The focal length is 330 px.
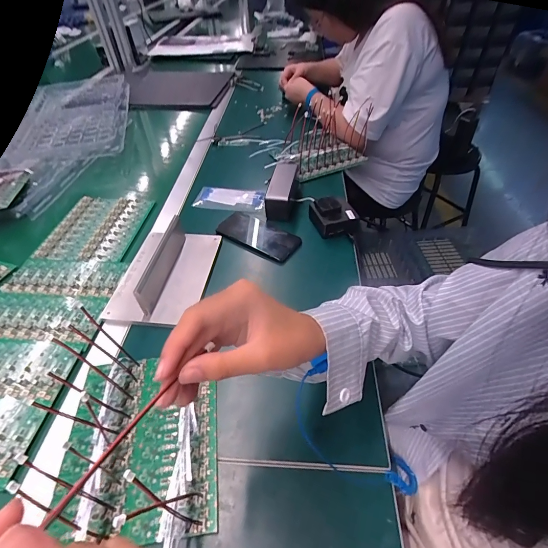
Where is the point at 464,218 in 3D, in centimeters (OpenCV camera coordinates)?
(92.5, -26.9, 159.7)

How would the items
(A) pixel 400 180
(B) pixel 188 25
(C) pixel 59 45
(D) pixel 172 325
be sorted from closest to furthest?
(D) pixel 172 325, (A) pixel 400 180, (C) pixel 59 45, (B) pixel 188 25

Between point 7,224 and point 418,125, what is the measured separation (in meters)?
1.03

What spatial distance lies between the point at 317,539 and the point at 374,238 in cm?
87.1

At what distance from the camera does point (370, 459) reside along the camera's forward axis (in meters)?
0.35

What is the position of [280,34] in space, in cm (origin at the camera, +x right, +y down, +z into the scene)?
(3.1, -106.2, 145.8)

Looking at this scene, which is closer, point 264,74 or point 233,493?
point 233,493

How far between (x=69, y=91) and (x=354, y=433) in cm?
126.4

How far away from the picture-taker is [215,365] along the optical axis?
8.19 inches

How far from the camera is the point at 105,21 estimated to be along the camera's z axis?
3.842ft

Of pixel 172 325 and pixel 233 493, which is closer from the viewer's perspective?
pixel 233 493

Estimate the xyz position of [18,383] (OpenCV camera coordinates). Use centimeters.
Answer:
(-32.8, 14.0, 42.2)

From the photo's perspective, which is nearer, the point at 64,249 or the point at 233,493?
the point at 233,493

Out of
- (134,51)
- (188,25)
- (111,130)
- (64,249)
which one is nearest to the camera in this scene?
(64,249)

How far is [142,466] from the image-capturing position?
1.160 ft

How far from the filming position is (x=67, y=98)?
3.335 feet

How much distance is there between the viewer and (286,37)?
4.743 ft

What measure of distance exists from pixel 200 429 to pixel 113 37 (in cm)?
144.0

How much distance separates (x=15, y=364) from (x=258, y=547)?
380 millimetres

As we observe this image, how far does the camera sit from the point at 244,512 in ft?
1.08

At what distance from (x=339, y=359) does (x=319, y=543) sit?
0.646 ft

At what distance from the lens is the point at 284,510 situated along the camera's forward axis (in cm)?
33.4

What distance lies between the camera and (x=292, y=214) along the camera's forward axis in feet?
2.11
